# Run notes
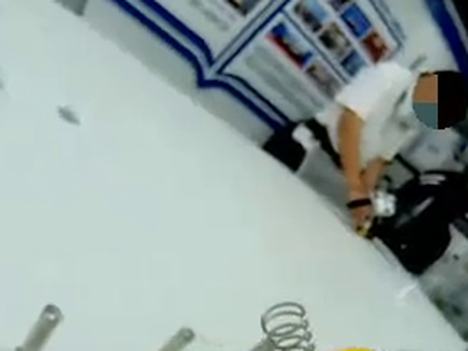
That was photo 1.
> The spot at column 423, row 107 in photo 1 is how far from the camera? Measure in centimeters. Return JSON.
{"result_cm": 147}
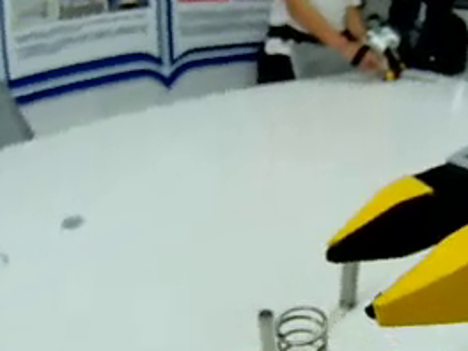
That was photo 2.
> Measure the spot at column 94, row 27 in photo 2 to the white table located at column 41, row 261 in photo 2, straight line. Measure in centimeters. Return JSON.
{"result_cm": 191}
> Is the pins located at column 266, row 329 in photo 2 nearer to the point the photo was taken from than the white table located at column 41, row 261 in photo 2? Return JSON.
{"result": true}
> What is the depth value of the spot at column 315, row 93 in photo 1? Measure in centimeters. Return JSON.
{"result_cm": 269}
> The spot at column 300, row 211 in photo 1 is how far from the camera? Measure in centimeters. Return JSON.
{"result_cm": 107}
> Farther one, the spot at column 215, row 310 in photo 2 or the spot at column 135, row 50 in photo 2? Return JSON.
{"result": "spot at column 135, row 50 in photo 2"}
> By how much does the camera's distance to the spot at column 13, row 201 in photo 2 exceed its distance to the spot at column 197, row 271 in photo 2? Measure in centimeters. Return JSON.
{"result_cm": 20}
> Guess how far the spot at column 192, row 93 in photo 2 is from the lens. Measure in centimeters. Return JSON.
{"result_cm": 248}
